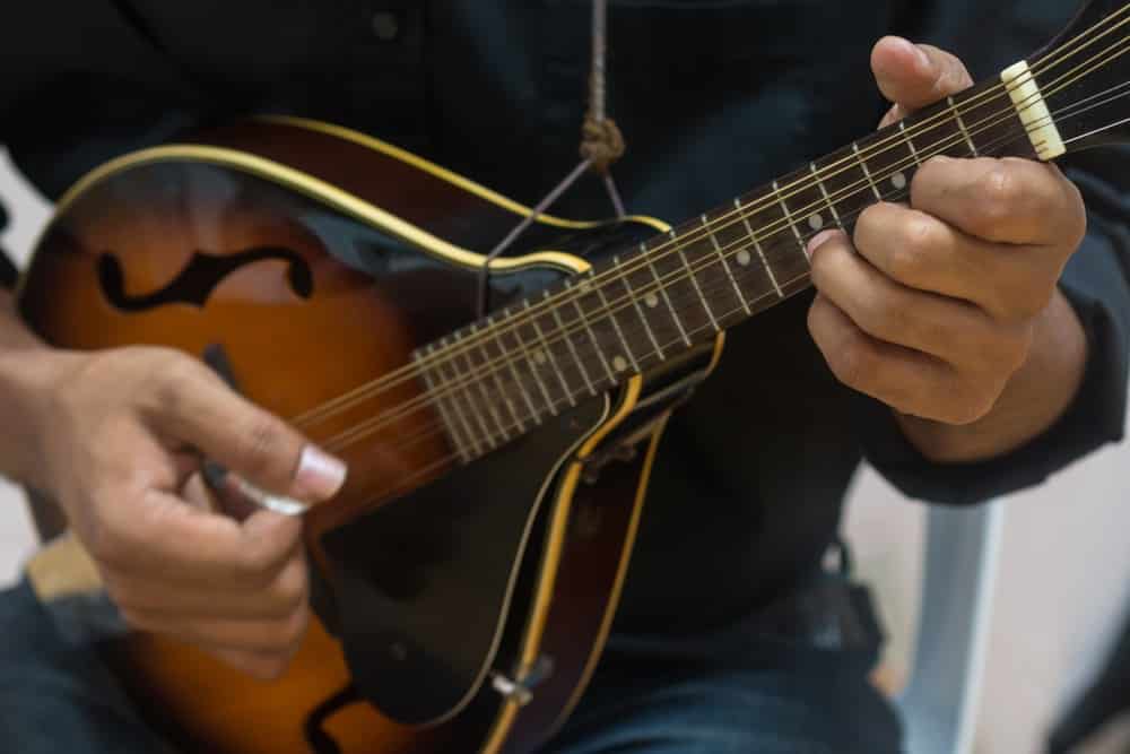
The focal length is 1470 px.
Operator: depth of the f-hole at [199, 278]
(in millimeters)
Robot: Roughly 549 millimeters.
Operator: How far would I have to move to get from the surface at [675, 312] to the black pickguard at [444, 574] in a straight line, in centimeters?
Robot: 14.7 centimeters
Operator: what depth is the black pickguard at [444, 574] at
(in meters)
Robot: Its depth is about 0.523 meters.
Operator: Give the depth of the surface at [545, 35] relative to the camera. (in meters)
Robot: Close to 0.527 meters.
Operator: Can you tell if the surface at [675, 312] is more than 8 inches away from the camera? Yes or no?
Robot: Yes.
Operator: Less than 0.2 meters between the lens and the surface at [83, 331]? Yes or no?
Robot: No.
